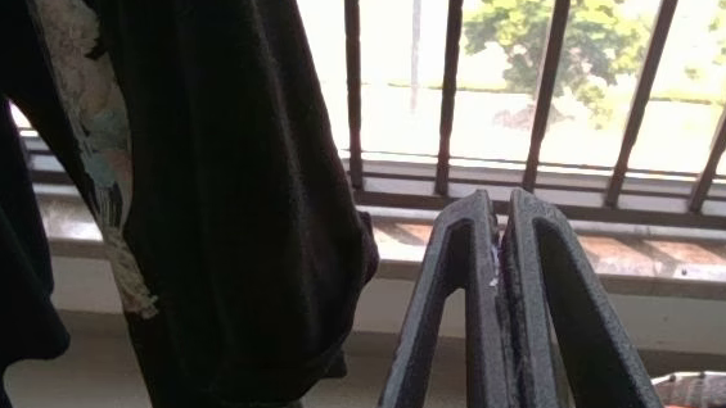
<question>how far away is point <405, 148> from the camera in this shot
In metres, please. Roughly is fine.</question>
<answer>I'd say 1.31 m.</answer>
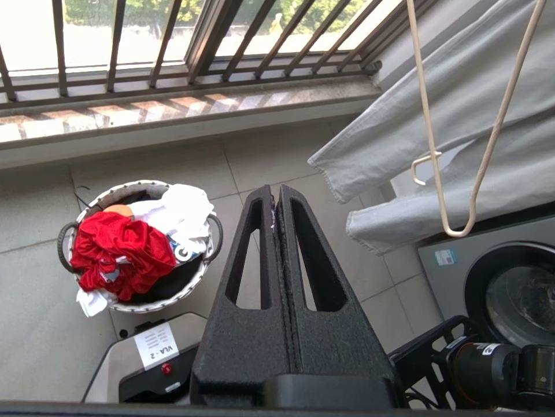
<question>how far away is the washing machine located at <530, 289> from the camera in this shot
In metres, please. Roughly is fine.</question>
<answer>I'd say 1.65 m.</answer>
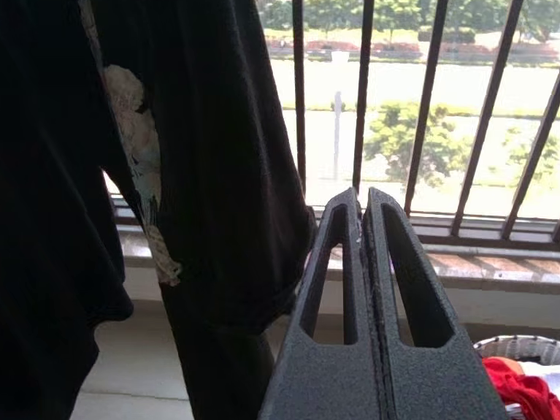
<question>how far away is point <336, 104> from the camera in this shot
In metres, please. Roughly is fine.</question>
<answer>I'd say 1.06 m.</answer>
